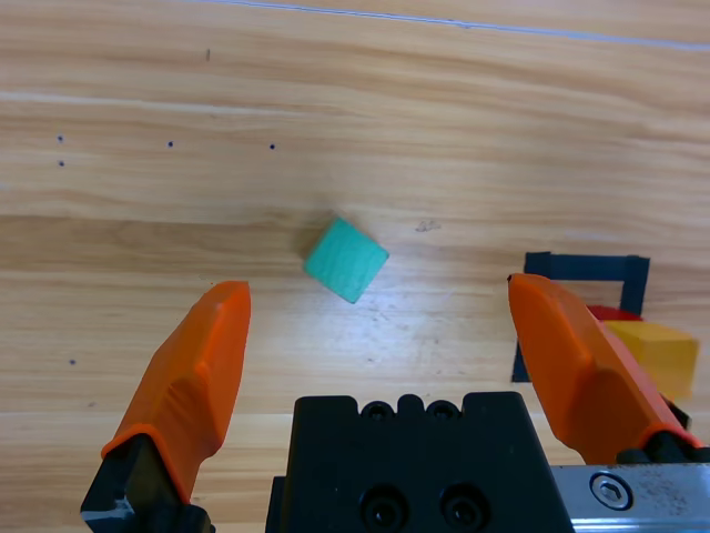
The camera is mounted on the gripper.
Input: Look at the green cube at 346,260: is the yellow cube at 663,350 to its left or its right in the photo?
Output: Right
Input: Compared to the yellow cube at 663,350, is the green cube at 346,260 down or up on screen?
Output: Up
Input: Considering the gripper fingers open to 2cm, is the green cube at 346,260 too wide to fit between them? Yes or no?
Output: Yes
